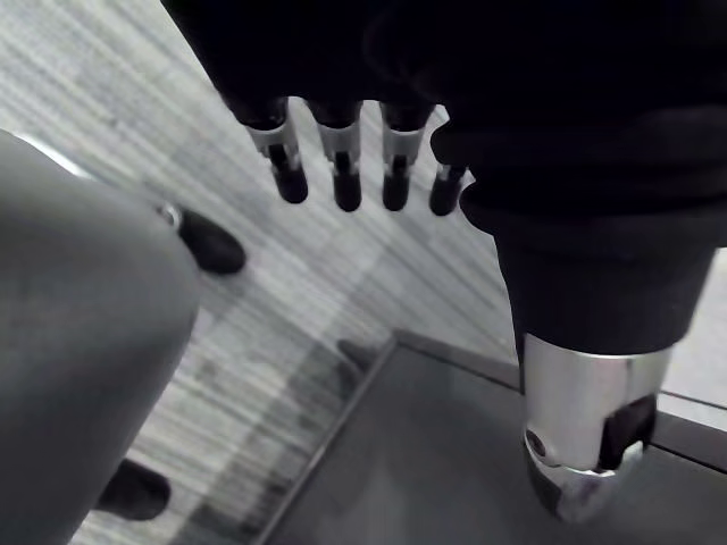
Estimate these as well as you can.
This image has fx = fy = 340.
The spot at [42, 309] has a depth from the camera of 0.14 meters.
The spot at [476, 276] lies at a distance from the spot at [563, 263] of about 0.73 meters.
The distance between the lens and the spot at [563, 263] is 0.06 meters.
The camera depth at the spot at [656, 243] is 0.05 meters.
The distance from the camera to the spot at [684, 358] exceeds that to the spot at [101, 82] by 0.12 meters.
The z-distance from the camera to the spot at [163, 468] is 0.53 meters.
